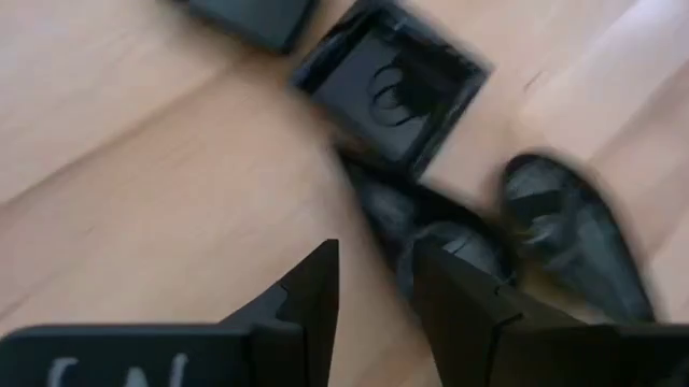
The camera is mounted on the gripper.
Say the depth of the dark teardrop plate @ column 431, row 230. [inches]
5.0

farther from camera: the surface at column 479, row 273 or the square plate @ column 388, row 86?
square plate @ column 388, row 86

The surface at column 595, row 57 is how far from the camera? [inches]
6.9

